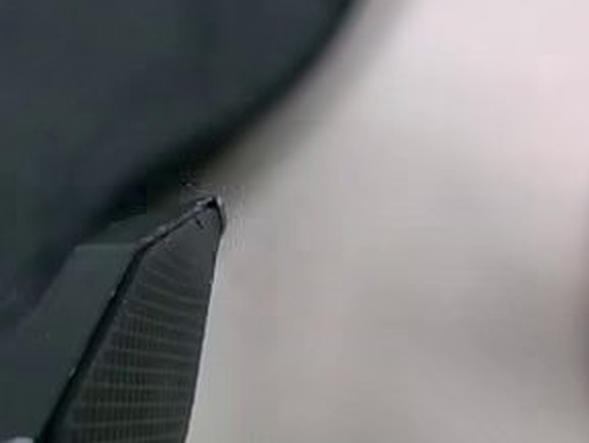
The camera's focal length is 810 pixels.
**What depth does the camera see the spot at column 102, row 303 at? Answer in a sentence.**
It's about 7.5 cm away.

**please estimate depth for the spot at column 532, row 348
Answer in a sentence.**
It's roughly 17.3 cm from the lens.

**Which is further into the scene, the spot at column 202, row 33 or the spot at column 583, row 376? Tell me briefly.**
Looks like the spot at column 202, row 33.

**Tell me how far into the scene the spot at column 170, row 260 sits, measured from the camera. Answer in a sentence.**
It's roughly 8.8 cm from the lens.

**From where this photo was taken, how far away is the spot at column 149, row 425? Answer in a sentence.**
The depth is 8.2 cm.

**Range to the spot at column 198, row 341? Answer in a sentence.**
The spot at column 198, row 341 sits about 10.2 cm away.

